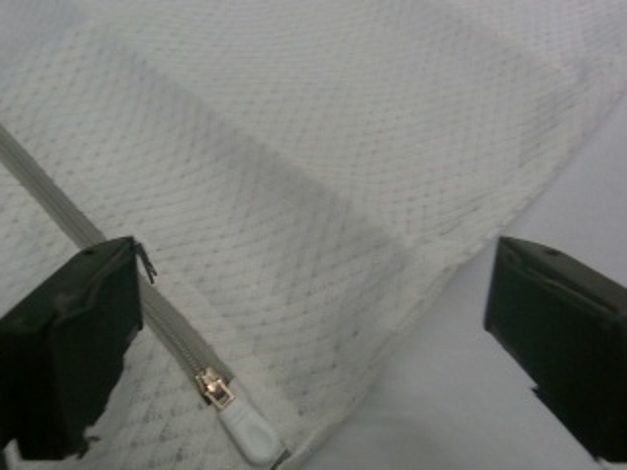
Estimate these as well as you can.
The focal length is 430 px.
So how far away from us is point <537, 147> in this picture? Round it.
8 in
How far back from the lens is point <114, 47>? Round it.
8 in
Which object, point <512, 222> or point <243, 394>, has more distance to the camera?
Point <512, 222>
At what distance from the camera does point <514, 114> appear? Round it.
8 in
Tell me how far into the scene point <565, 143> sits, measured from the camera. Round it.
8 in
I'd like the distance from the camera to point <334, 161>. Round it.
7 in
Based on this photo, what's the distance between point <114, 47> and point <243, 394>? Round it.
7 in
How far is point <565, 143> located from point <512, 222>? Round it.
2 in
